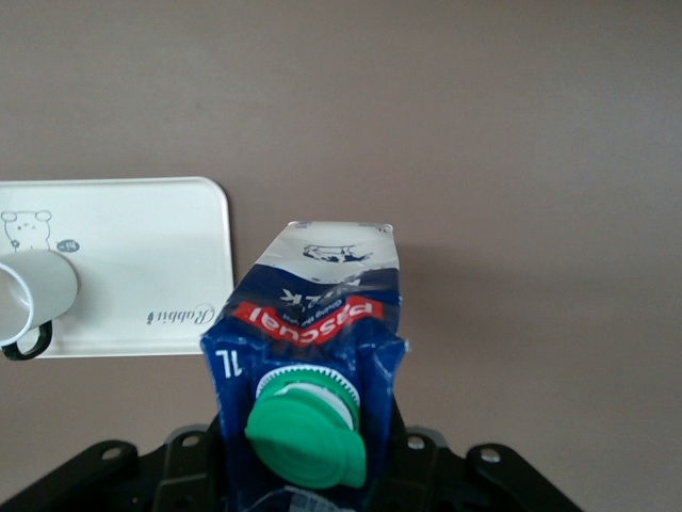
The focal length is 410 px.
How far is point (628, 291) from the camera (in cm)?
53.0
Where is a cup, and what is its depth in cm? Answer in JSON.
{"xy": [38, 282], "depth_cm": 44.6}
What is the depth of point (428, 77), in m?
0.476
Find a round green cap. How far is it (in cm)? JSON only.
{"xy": [304, 418], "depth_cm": 10.9}
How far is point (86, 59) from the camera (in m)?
0.465
